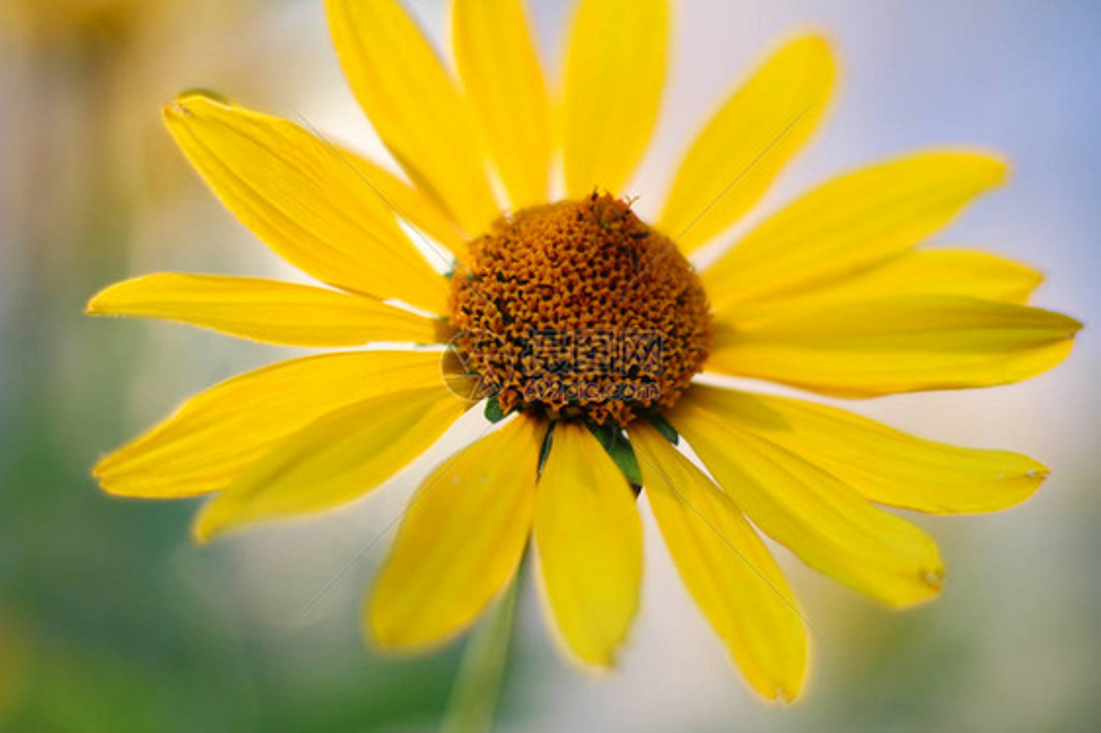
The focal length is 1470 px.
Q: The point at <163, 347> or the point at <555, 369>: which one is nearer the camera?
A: the point at <555, 369>
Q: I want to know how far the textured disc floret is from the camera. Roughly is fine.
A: 105 millimetres
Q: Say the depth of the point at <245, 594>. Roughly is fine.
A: 137 millimetres
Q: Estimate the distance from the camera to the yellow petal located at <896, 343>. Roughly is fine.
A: 110 millimetres
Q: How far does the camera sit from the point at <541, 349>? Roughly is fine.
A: 103 millimetres
